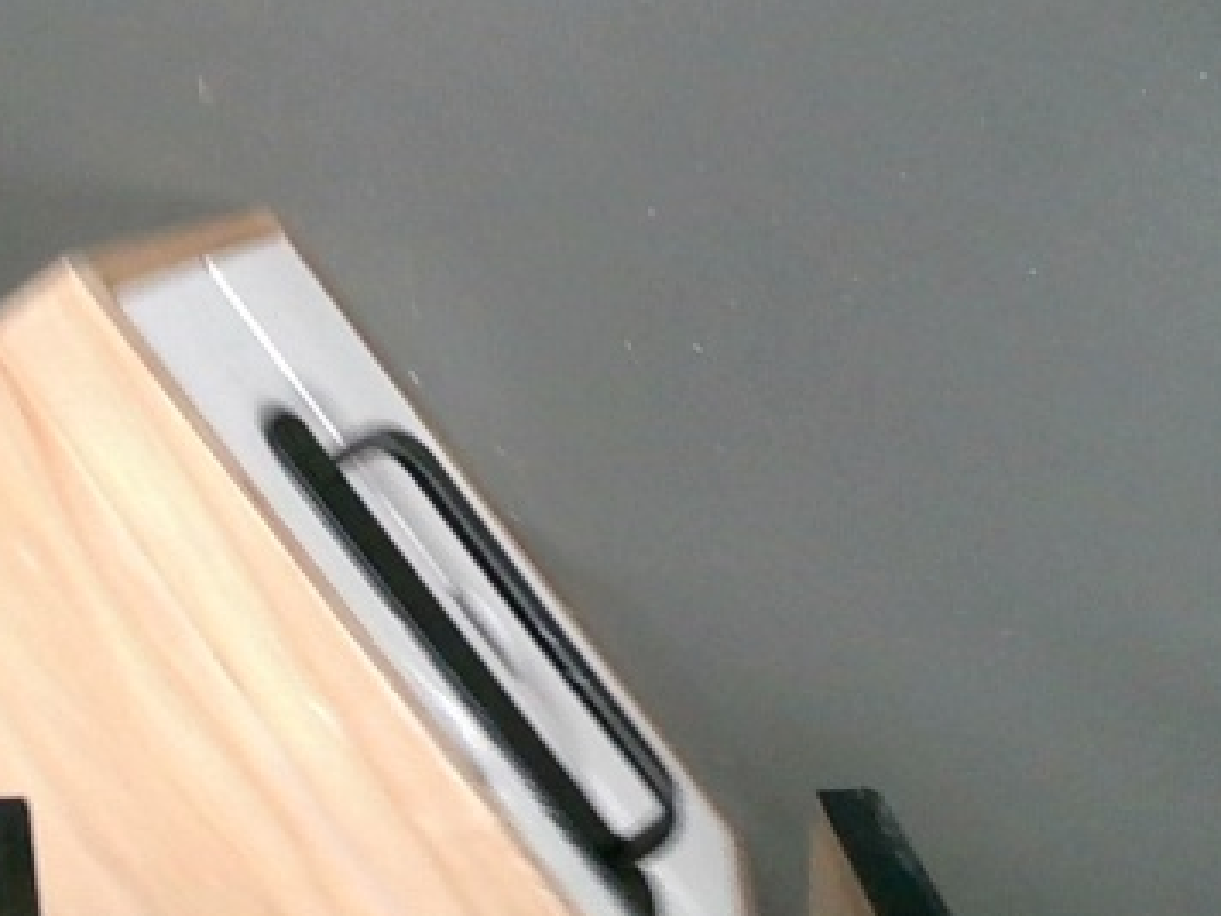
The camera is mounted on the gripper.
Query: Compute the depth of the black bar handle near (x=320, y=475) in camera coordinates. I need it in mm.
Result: Somewhere near 405 mm.
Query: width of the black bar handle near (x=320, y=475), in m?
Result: I'd put it at 0.036 m.
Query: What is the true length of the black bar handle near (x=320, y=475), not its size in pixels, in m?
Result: It's about 0.162 m long.
